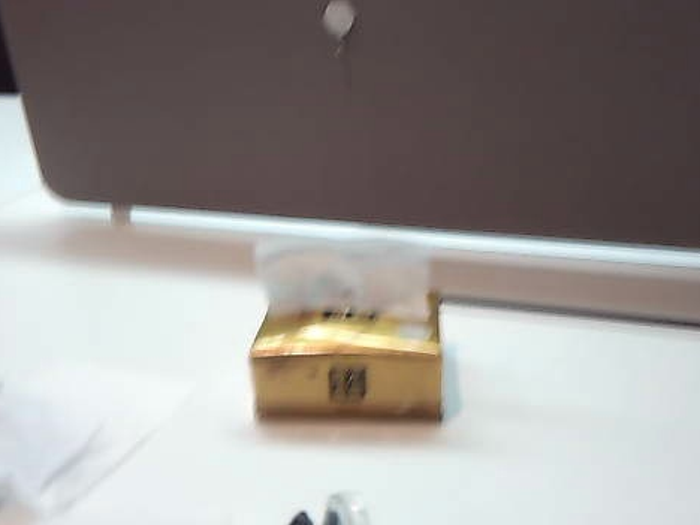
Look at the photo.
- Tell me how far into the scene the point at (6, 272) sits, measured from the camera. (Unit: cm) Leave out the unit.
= 75.5
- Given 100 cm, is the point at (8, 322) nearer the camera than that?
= yep
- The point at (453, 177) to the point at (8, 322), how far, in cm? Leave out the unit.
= 45.6
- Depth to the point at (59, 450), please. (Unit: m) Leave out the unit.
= 0.468
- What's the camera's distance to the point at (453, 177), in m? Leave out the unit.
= 0.719
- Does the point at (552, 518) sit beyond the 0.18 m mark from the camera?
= yep
